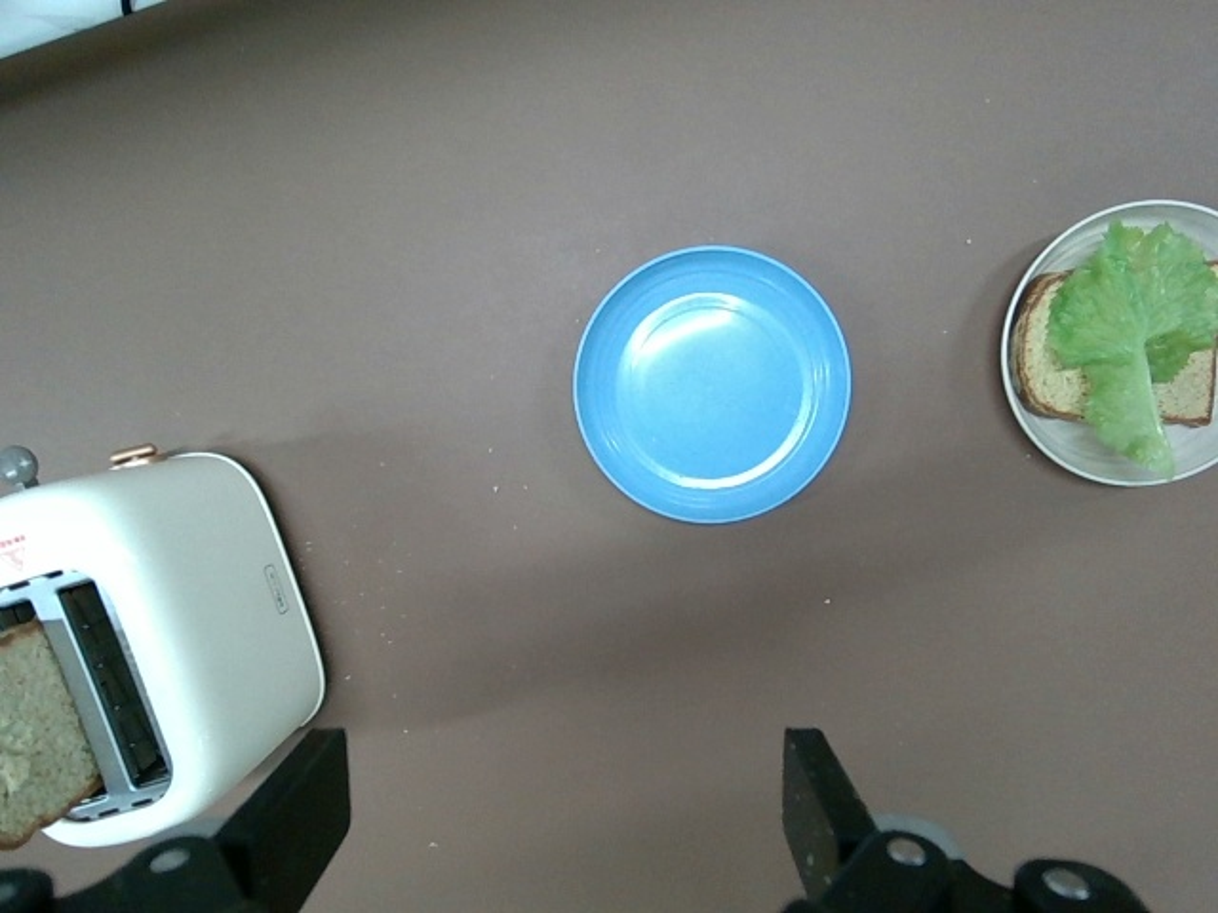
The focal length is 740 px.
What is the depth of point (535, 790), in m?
0.598
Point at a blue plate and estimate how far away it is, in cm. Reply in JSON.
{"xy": [712, 366], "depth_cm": 54.6}
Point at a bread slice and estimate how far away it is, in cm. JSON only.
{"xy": [48, 765], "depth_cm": 41.5}
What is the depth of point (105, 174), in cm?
56.0
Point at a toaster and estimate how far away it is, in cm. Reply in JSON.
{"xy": [149, 565], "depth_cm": 43.3}
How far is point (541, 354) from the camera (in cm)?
55.9
